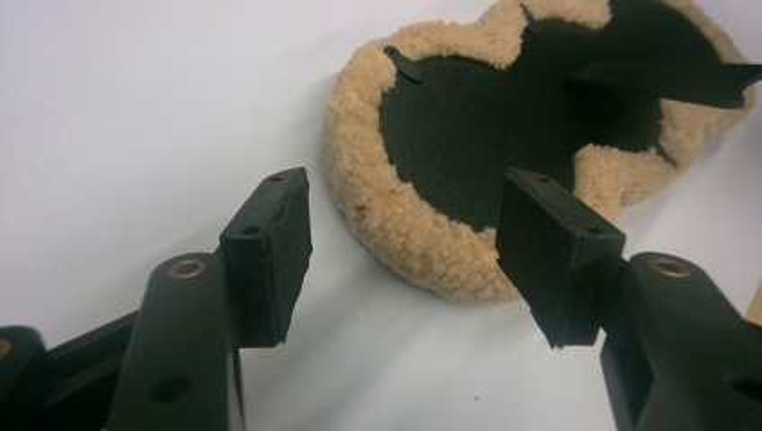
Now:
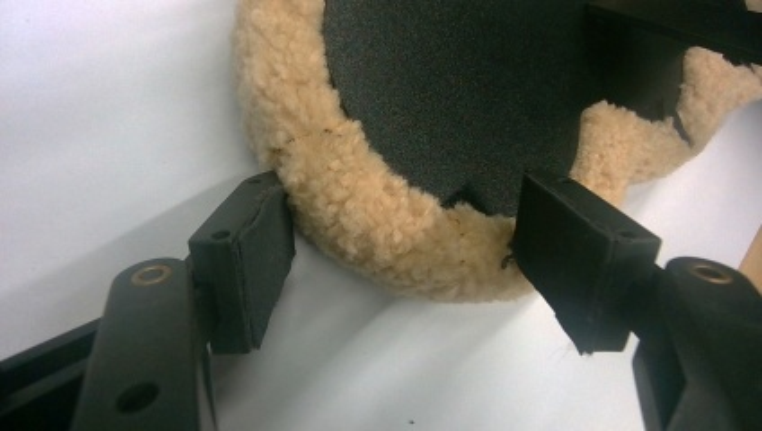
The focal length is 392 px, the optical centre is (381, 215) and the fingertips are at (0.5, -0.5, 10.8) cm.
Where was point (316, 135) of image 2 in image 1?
[385, 194]
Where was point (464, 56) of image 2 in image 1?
[476, 130]
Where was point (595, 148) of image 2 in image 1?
[587, 178]
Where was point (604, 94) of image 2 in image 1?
[592, 138]
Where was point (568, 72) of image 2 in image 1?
[559, 128]
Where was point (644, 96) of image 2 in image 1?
[627, 134]
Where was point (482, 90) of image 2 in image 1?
[492, 150]
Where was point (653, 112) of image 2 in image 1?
[636, 145]
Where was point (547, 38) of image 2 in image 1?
[539, 105]
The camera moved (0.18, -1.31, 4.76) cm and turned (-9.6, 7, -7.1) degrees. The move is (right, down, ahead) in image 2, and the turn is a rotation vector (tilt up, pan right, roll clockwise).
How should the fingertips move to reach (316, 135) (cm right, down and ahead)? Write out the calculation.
Same point in image 1: (385, 194)
Lens distortion: small
With the camera's turn undone = (385, 194) rotated by (9.6, -7, 7.1) degrees = (343, 124)
Shift in x = 343 - 316 = 27 px
Pixels from centre = 343 - 381 = -38 px
Depth = (focal length × move right - pixels from centre × move ahead) / shift = (392 × 0.18 - (-38) × 4.76) / 27 = (70.56 - (-180.88)) / 27 = 251.44 / 27 = 9.3 cm
Right of the camera = (x - centre x) × depth / focal length = (316 - 381) × 9.3 / 392 = -1.5 cm
Down from the camera = (y - centre y) × depth / focal length = (135 - 215) × 9.3 / 392 = -1.9 cm
From the fingertips = (right, down, depth) - fingertips = (-1.5, -1.9, 9.3) - (0.5, -0.5, 10.8) = (-2.0, -1.4, -1.5) cm
Between the fingers? no
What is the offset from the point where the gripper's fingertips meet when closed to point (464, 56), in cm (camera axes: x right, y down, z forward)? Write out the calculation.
Same point in image 1: (476, 130)
Lens distortion: small
With the camera's turn undone = (476, 130) rotated by (9.6, -7, 7.1) degrees = (444, 71)
Shift in x = 444 - 464 = -20 px
Pixels from centre = 444 - 381 = 63 px
Depth = (focal length × move right - pixels from centre × move ahead) / shift = (392 × 0.18 - 63 × 4.76) / (-20) = (70.56 - 299.88) / (-20) = -229.32 / (-20) = 11.5 cm
Right of the camera = (x - centre x) × depth / focal length = (464 - 381) × 11.5 / 392 = 2.4 cm
Down from the camera = (y - centre y) × depth / focal length = (56 - 215) × 11.5 / 392 = -4.7 cm
From the fingertips = (right, down, depth) - fingertips = (2.4, -4.7, 11.5) - (0.5, -0.5, 10.8) = (1.9, -4.2, 0.7) cm
Between the fingers? no
